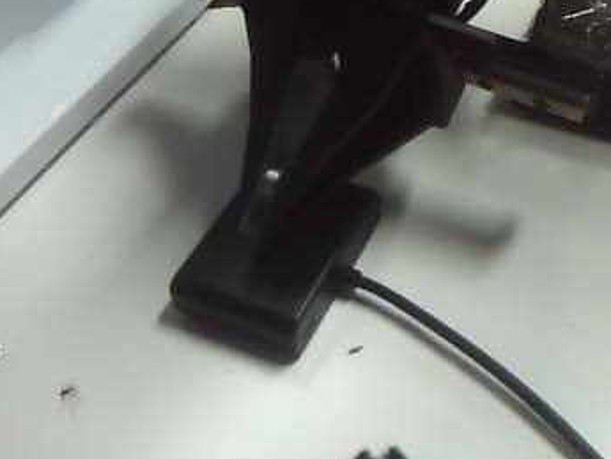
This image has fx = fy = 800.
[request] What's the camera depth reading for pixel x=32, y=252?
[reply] About 13.0 inches.
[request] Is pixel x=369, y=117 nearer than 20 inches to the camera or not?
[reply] Yep.
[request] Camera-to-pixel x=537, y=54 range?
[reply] About 10.4 inches.
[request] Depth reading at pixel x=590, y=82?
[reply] About 10.1 inches.
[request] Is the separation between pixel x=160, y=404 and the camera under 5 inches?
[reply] Nope.
